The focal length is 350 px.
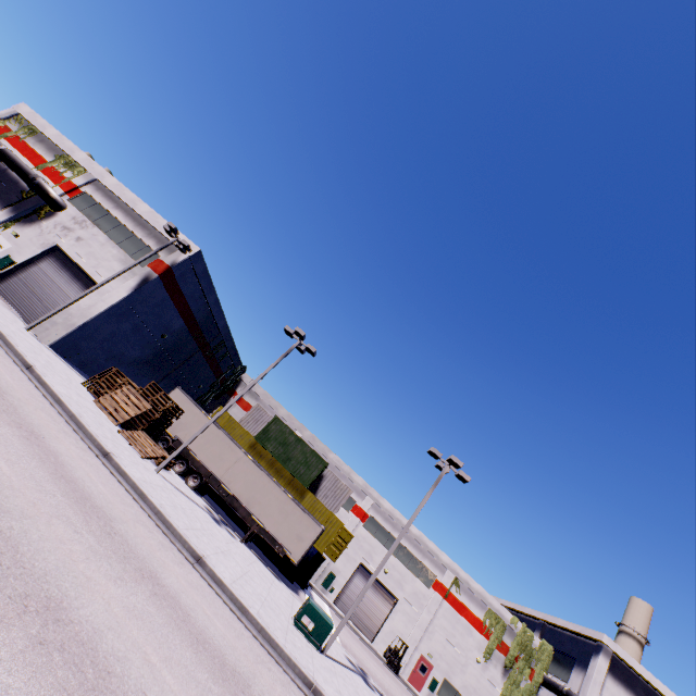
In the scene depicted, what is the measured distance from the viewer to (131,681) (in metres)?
4.94

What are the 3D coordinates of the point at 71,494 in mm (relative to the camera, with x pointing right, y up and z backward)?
(-6487, -3428, -8156)

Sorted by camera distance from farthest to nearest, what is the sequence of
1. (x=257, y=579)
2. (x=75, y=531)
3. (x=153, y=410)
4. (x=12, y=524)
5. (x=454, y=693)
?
(x=454, y=693)
(x=153, y=410)
(x=257, y=579)
(x=75, y=531)
(x=12, y=524)

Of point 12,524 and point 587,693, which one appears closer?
point 12,524

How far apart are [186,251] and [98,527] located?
20141 mm

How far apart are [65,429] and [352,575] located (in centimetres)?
3344

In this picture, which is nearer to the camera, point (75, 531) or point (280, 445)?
point (75, 531)

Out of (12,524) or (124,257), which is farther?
(124,257)

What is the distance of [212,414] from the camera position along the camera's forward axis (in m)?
30.9

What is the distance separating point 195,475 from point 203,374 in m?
17.9

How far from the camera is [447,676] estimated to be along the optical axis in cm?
3281

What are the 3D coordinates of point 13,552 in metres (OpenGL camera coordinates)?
(-4.91, -3.01, -5.11)

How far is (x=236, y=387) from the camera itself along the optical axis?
43.5m

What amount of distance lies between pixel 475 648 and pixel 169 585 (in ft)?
127

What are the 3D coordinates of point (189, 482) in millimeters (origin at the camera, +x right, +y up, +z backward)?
(-9421, -7996, -20719)

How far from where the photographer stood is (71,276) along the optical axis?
2334cm

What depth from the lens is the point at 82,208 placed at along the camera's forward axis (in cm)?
2594

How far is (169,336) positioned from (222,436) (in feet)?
32.0

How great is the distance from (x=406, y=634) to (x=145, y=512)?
34179mm

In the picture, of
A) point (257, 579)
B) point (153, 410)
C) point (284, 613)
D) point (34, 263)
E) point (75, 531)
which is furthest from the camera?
point (34, 263)

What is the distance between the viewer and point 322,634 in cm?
1392

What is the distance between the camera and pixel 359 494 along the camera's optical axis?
129ft

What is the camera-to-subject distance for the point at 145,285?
76.1 ft
